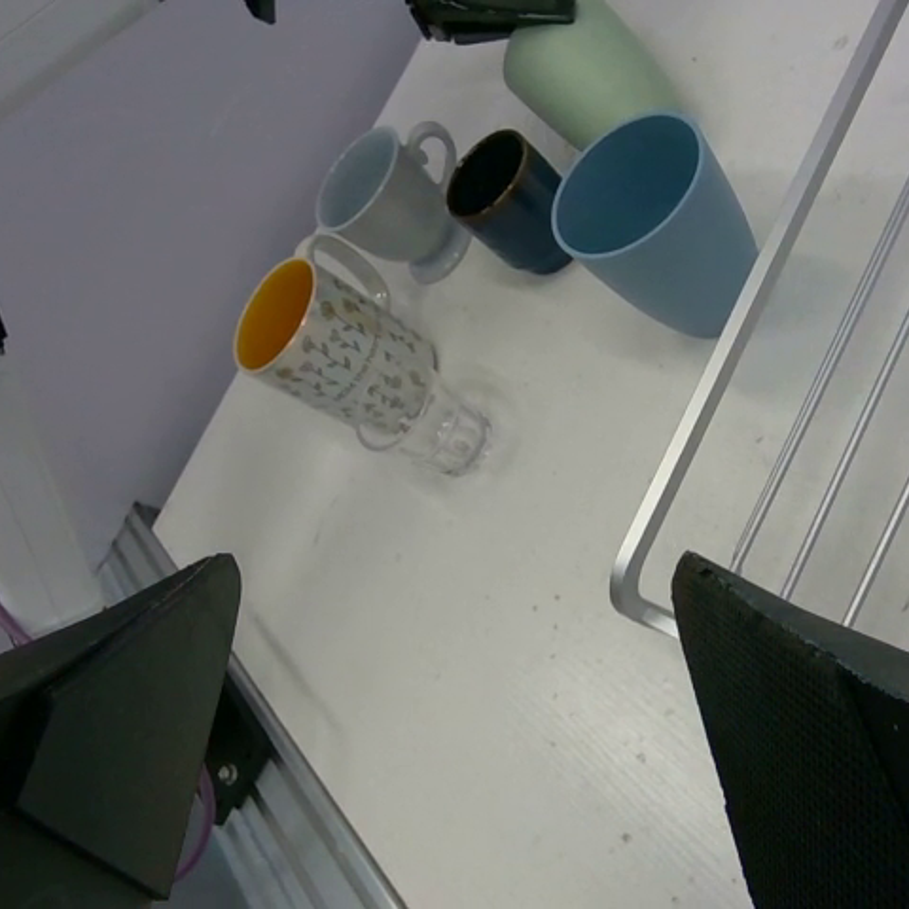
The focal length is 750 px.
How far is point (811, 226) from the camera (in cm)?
38.7
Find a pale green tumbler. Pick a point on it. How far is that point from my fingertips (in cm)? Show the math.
Where the fingertips would meet: pixel (451, 556), depth ≈ 14.9 cm
Pale green tumbler: pixel (588, 76), depth ≈ 44.7 cm
Forward = object depth - fingertip depth = 44.7 - 14.9 = 29.8 cm
Right of the fingertips ≈ 8.0 cm
Down from the fingertips ≈ -25.3 cm
Distance = √(forward² + right² + down²) = √(29.8² + 8.0² + (-25.3)²) = 39.9 cm
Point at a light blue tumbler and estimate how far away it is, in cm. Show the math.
Position in the image: (673, 254)
Opposite edges: (613, 290), (715, 160)
Size in pixels = √((715 - 613)² + (290 - 160)²) = 165 px
Actual size ≈ 7.1 cm
Depth = focal length · actual size / size in pixels = 750 · 7.1 / 165 = 32.3 cm
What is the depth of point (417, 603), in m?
0.482
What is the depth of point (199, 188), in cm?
72.3
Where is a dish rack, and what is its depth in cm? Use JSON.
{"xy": [845, 493], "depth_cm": 33.0}
